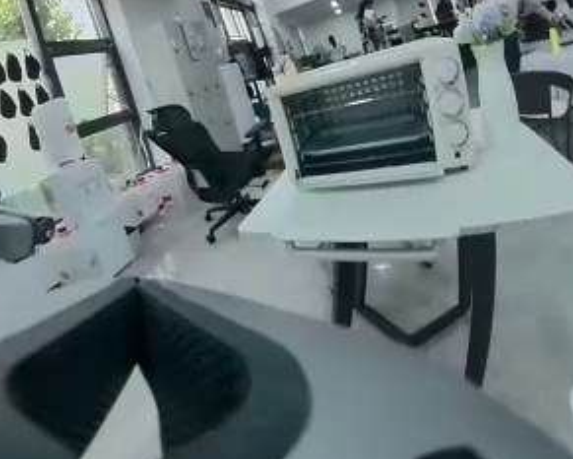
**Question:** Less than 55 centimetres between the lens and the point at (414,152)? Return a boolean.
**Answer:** False

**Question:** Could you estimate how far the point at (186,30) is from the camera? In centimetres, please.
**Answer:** Approximately 246.4 centimetres.

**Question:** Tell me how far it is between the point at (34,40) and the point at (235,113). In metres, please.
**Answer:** Approximately 2.270 metres.

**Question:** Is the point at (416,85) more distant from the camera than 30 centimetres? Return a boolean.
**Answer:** True

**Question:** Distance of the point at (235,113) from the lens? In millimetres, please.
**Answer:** Approximately 3207 millimetres.

